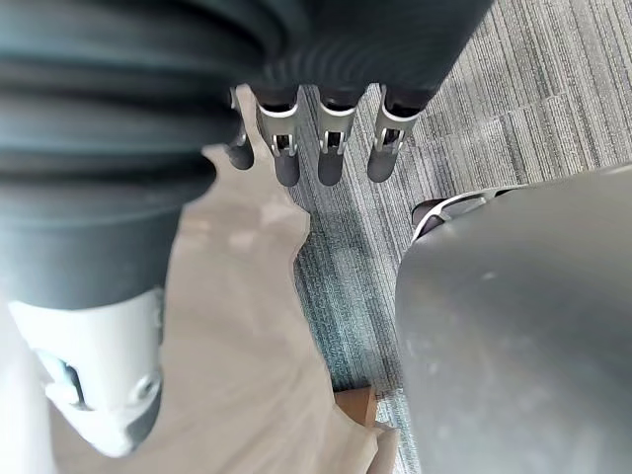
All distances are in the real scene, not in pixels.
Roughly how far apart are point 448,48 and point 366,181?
1.723 ft

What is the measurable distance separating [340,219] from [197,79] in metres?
0.556

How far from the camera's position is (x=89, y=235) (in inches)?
1.81

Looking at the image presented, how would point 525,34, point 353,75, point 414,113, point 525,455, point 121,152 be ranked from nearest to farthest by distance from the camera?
point 121,152, point 353,75, point 525,455, point 414,113, point 525,34

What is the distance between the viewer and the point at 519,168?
52.4cm

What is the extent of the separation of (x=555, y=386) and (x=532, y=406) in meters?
0.010

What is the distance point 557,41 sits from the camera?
0.498 metres

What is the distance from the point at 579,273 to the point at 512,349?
0.117 feet

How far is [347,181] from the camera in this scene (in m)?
0.587

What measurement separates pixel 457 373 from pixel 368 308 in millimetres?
481

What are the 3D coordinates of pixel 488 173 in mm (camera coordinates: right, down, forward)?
(324, -136, 535)

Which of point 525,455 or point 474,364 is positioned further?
point 474,364

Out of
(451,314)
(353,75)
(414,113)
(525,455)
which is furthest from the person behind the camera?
(451,314)

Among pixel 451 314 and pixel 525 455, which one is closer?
pixel 525 455

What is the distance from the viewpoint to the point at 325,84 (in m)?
0.073

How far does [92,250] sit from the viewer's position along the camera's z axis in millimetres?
47

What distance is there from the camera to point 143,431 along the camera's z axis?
0.076 metres

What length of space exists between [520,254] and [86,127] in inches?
5.95

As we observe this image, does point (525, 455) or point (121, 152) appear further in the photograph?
point (525, 455)

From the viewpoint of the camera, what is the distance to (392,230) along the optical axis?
577mm

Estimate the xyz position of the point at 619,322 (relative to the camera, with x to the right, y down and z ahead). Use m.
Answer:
(0.091, 0.022, 0.086)

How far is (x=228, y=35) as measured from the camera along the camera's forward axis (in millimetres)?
45

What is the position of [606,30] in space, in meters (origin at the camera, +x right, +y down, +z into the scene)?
(0.506, -0.371, 0.481)
